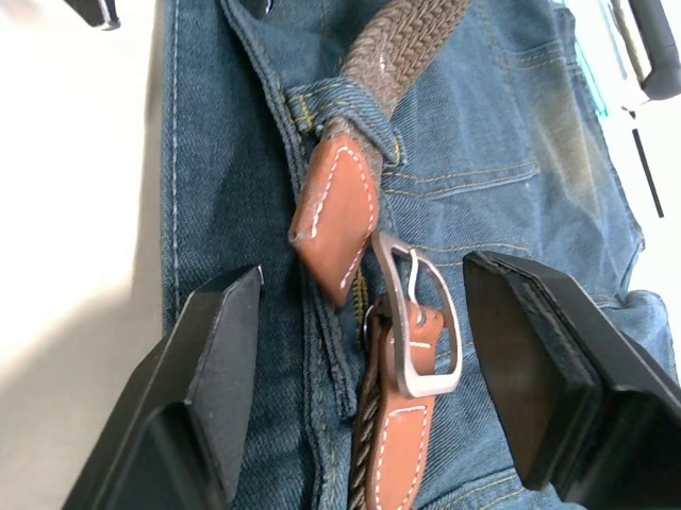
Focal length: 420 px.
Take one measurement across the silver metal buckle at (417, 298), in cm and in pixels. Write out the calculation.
Real size ≈ 4.1 cm
Opposite edges: (408, 244), (435, 395)
Size in pixels = √((435 − 408)² + (395 − 244)²) = 153 px
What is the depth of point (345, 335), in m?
0.109
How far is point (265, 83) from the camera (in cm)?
11.7
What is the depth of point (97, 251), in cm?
9.9
